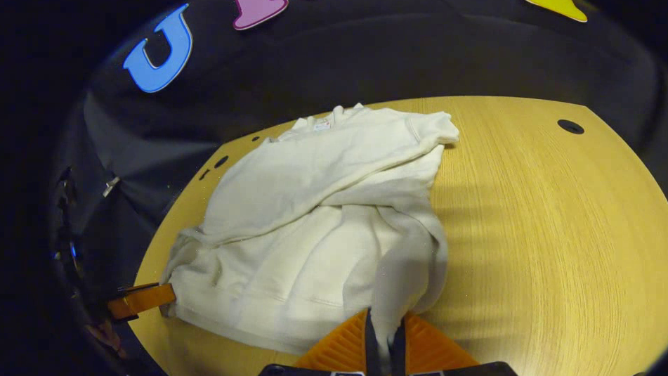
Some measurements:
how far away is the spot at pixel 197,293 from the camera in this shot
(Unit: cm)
about 23.3 centimeters
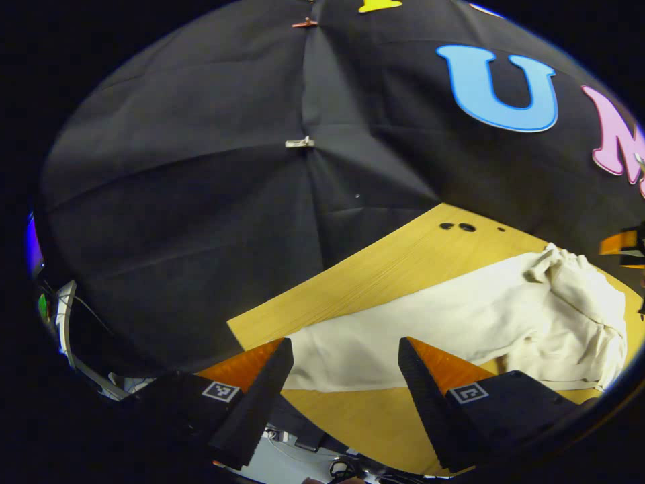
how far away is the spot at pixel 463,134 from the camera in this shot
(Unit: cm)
about 43.9 centimeters
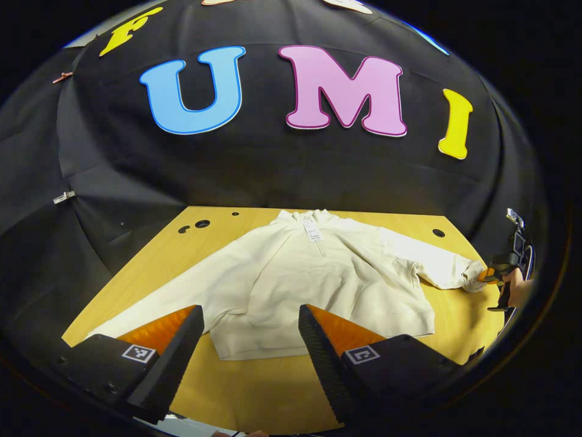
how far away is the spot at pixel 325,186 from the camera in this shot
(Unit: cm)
about 60.7 centimeters
